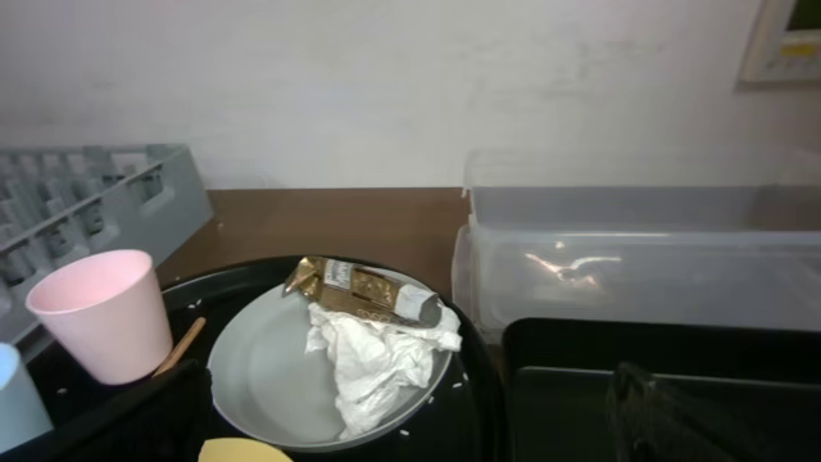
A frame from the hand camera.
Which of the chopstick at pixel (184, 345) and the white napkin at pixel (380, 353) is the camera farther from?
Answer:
chopstick
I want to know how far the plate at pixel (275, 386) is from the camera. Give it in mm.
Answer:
311
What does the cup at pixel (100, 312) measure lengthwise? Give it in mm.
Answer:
101
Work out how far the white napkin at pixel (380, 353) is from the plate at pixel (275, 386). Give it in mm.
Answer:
89
